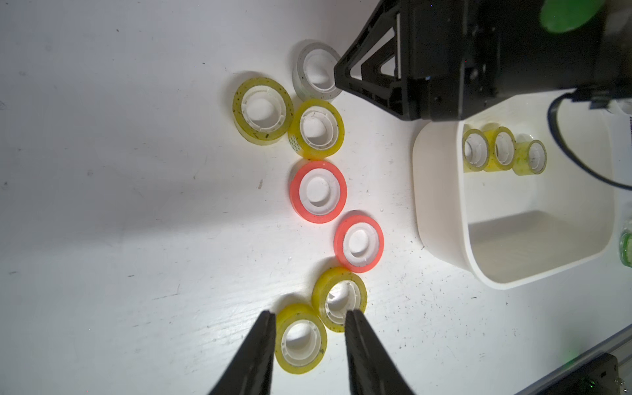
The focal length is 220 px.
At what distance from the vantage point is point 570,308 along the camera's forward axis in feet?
1.09

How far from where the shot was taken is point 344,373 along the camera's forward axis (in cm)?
21.3

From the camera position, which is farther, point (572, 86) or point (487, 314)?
point (487, 314)

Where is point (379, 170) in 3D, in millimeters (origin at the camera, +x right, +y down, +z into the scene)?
(69, -23, 231)

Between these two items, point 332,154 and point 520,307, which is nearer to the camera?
point 332,154

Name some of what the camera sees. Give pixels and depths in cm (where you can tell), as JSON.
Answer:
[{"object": "white counter", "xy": [137, 205], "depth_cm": 16.3}, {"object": "transparent tape", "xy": [308, 86]}, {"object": "storage box", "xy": [441, 205], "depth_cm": 19.5}]

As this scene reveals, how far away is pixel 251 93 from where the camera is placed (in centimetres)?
17.9

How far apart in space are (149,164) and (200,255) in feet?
0.25

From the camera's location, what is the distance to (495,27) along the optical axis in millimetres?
91

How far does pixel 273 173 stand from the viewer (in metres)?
0.20

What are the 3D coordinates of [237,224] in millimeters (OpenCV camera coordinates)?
(-63, 24, 185)

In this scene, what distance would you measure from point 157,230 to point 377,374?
17.2 centimetres

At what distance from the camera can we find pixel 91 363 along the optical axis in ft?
0.50

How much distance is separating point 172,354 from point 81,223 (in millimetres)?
110

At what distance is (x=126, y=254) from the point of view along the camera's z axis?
0.525 ft

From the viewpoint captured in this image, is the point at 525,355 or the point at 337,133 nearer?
the point at 337,133

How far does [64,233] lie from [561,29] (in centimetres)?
27.0

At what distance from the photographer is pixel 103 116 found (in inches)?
6.20
